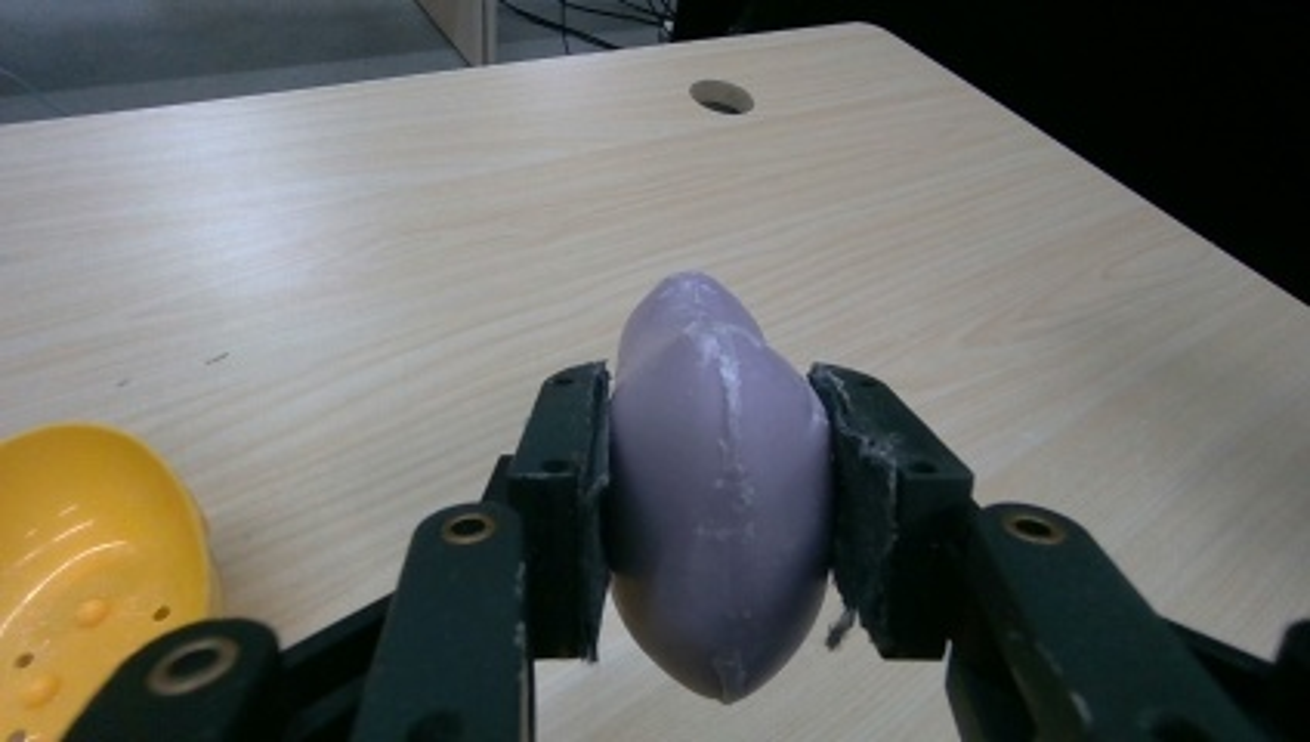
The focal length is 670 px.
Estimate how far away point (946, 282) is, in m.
0.40
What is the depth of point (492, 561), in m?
0.07
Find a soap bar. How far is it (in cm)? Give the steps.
Position in the image: (718, 477)
Edge pixels: (616, 486), (829, 486)
Size in pixels = 829 - 616 = 213 px
Actual size ≈ 2.7 cm
Distance from the camera = focal length · actual size / size in pixels = 670 · 2.7 / 213 = 8.5 cm
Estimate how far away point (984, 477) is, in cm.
31.1
